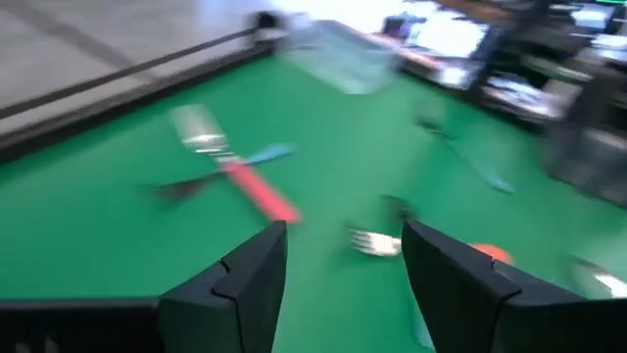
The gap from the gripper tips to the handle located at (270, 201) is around 20.8 centimeters.
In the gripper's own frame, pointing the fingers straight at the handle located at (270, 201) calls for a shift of 5.5 centimeters left and 7.0 centimeters down.
